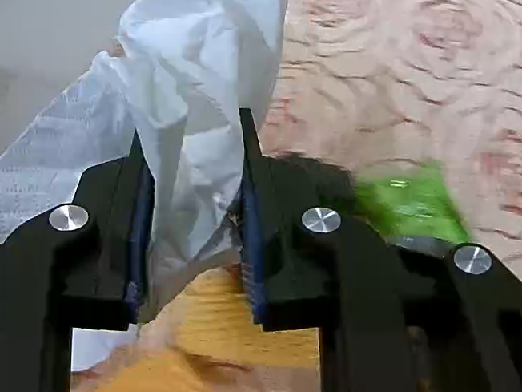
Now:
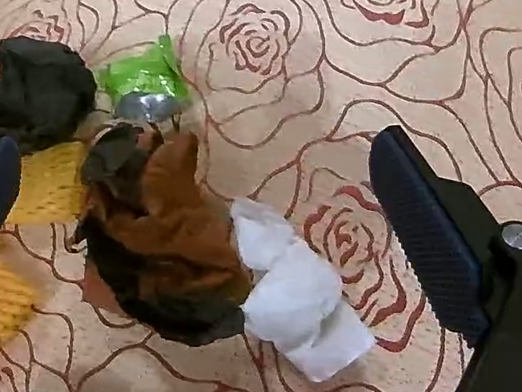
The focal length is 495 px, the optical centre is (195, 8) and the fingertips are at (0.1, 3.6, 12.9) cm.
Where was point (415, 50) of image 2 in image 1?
out of view
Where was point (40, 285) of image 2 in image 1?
out of view
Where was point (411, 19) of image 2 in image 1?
out of view
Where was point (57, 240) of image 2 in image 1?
[298, 387]
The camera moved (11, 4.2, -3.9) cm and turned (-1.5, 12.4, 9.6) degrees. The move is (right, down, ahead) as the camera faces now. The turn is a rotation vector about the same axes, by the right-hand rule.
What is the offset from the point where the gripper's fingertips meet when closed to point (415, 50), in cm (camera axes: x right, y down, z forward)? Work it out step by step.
Match in image 1: out of view, so can't triangulate
Estimated depth ≈ 26.7 cm
Right of the camera ≈ 12.8 cm
Down from the camera ≈ 2.5 cm
Offset = (right, down, depth) - fingertips = (12.8, 2.5, 26.7) - (0.1, 3.6, 12.9) = (12.7, -1.1, 13.8) cm
Would the fingertips close on that exact spot? no
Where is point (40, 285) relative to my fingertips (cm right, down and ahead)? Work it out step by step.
Match in image 1: out of view, so can't triangulate
Estimated depth ≈ 21.3 cm
Right of the camera ≈ -7.9 cm
Down from the camera ≈ 14.0 cm
Offset = (right, down, depth) - fingertips = (-7.9, 14.0, 21.3) - (0.1, 3.6, 12.9) = (-8.0, 10.4, 8.4) cm
Would the fingertips close on that exact spot? no
